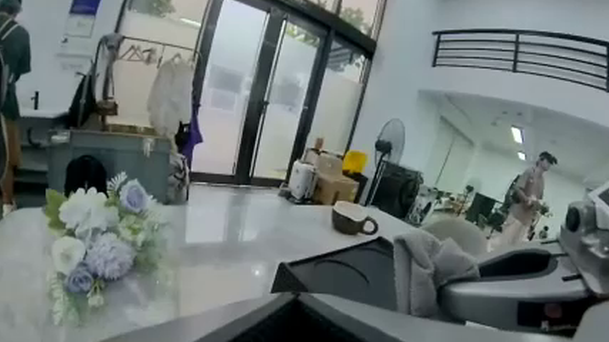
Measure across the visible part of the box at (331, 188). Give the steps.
Physical size ~ 56.7 cm
Edge pixels: (315, 188), (357, 188)
Apparent size = 357 - 315 = 42 px
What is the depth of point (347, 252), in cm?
33.6
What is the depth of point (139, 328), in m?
0.19
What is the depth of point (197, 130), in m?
2.15
